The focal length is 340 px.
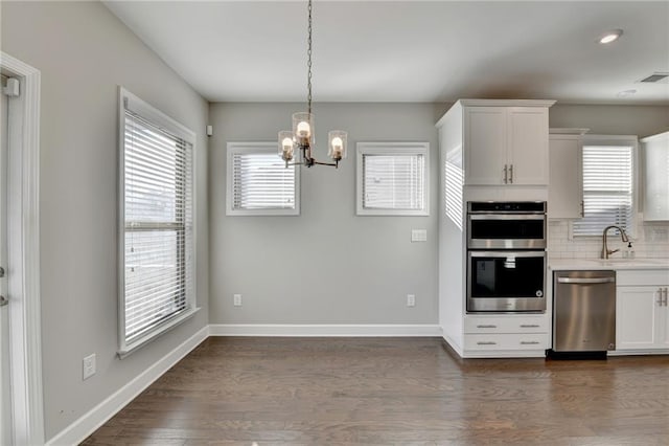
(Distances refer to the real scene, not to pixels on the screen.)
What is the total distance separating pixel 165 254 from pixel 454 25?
9.83ft

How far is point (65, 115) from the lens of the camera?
1976 millimetres

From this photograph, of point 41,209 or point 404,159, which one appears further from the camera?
point 404,159

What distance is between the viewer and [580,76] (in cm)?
334

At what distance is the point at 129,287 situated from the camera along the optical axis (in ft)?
8.32

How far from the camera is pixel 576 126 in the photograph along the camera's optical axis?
4078 mm

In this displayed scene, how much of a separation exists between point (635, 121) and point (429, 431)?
14.2 ft

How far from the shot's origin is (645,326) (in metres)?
3.39

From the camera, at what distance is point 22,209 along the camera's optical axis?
174 centimetres

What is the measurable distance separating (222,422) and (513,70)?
377 centimetres

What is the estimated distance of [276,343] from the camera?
3.81 m

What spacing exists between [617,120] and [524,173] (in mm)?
1847

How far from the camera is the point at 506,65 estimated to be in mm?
3086

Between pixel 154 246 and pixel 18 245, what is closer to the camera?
pixel 18 245

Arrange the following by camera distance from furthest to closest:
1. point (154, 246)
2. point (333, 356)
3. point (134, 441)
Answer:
point (333, 356) > point (154, 246) > point (134, 441)

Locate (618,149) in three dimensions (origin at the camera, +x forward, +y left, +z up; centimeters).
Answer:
(401, -331, 86)

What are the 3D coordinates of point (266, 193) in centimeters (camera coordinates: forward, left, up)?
(404, 80, 35)

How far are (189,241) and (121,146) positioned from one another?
1326 millimetres

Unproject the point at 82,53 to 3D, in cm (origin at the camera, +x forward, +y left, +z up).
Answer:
(209, 153, 103)

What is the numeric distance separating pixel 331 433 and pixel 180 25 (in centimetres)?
299

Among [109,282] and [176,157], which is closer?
[109,282]

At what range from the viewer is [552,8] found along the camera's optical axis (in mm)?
2287

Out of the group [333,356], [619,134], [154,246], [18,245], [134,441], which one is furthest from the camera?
[619,134]
